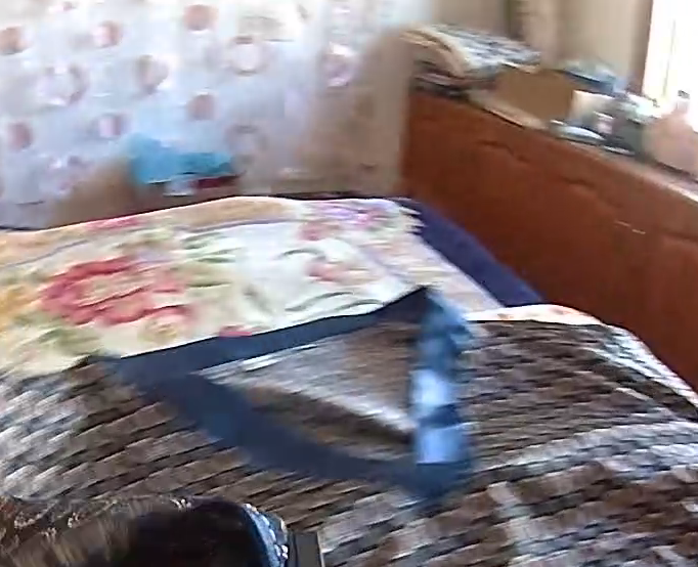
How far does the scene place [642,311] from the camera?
1593mm

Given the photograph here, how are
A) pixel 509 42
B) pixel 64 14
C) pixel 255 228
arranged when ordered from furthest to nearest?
pixel 509 42 > pixel 64 14 > pixel 255 228

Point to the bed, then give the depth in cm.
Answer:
(245, 263), 126.3 cm

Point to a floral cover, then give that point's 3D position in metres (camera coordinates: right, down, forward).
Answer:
[183,284], at (-0.308, -0.003, 1.151)

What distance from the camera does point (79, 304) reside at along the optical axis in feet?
3.410

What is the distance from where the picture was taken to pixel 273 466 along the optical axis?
12.98 inches

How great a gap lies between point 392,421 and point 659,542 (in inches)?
7.23

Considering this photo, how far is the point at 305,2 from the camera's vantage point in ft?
6.751

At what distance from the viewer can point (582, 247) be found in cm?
175.8

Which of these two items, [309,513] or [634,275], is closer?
[309,513]

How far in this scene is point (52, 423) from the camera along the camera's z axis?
12.10 inches

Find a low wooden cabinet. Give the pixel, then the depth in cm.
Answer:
[593, 222], 170.9 cm

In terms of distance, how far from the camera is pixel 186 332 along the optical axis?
1001mm

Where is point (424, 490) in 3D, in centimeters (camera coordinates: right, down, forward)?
(4.2, 10.9, 32.1)

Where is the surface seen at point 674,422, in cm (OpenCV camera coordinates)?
(24.0, 9.0, 40.6)

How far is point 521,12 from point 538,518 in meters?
2.313

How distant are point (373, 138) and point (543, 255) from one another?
0.834 m

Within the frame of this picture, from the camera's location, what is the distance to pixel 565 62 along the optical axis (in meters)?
2.135

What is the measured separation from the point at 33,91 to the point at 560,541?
1976mm

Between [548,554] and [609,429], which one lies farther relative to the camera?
[609,429]
